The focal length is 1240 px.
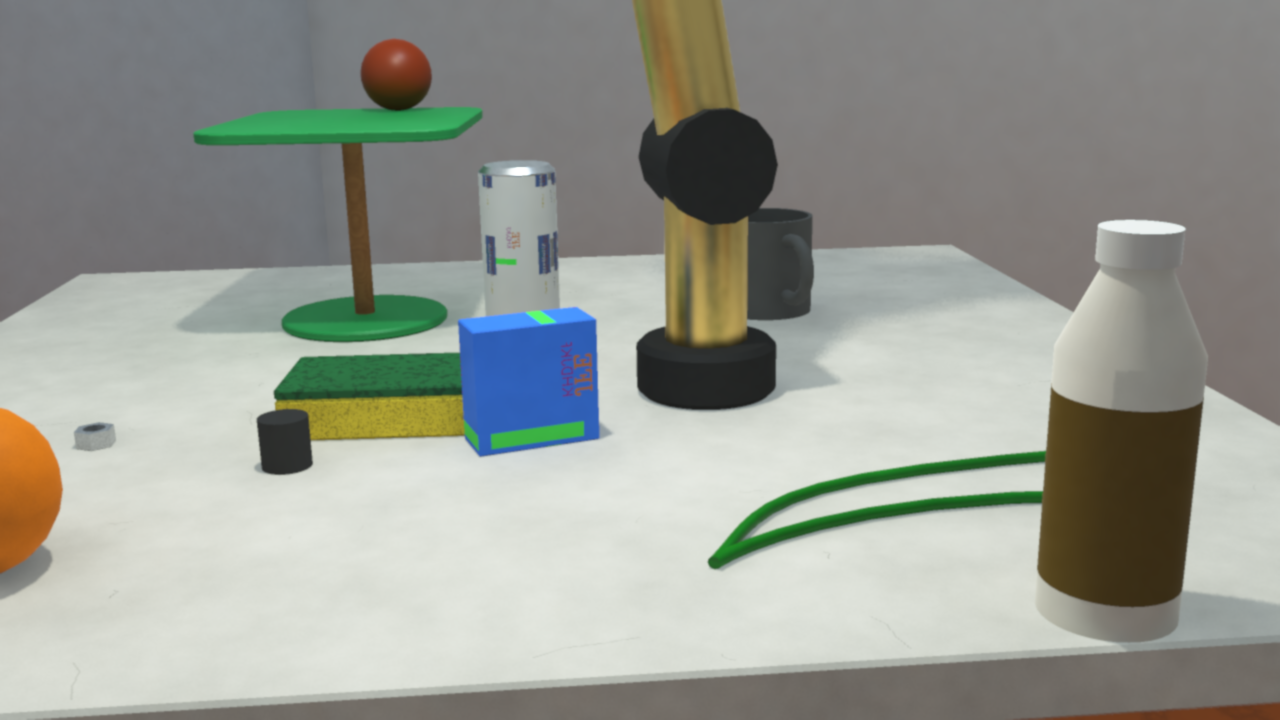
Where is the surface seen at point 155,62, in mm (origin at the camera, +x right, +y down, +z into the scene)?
(-1513, -929, 3886)

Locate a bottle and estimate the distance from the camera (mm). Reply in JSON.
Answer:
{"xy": [1122, 443], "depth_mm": 456}

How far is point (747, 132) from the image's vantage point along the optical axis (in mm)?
721

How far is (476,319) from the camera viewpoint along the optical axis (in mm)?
693

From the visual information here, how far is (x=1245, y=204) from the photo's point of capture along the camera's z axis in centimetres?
274.0

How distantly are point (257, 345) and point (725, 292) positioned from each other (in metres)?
0.378

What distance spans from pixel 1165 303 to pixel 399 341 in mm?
604

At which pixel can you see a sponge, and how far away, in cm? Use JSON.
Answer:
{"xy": [376, 395], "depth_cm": 70.9}

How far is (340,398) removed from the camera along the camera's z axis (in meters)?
0.710

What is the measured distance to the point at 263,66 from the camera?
4.214 metres

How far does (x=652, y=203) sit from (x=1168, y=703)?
3.245 metres

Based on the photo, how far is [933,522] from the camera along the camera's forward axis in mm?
589

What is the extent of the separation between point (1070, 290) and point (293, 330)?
96.31 inches

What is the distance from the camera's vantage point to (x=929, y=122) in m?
3.116

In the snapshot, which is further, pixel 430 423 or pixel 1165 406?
pixel 430 423

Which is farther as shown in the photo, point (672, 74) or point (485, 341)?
point (672, 74)

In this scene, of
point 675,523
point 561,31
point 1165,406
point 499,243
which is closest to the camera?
point 1165,406

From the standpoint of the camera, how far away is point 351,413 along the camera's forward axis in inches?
28.02

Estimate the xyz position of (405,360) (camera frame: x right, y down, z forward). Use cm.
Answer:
(-14.4, 0.0, 76.3)
